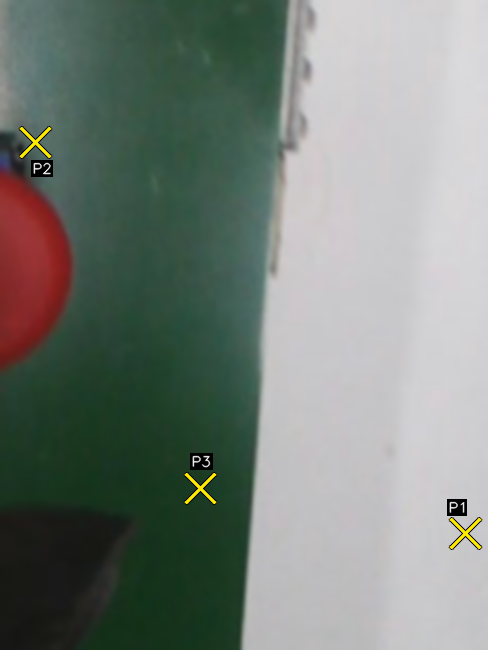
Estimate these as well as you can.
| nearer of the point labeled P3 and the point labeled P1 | The point labeled P3 |
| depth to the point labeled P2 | 24.7 centimeters |
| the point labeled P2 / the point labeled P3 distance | 9.7 centimeters |
